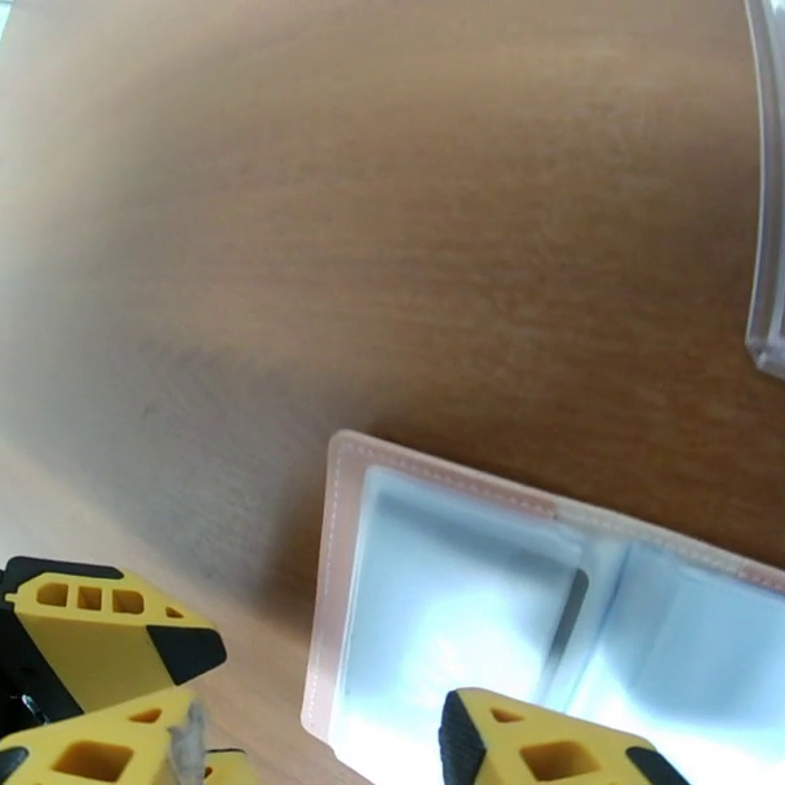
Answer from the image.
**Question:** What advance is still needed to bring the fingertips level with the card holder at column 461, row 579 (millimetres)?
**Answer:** 33

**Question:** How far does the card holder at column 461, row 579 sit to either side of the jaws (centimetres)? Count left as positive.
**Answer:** -2.5

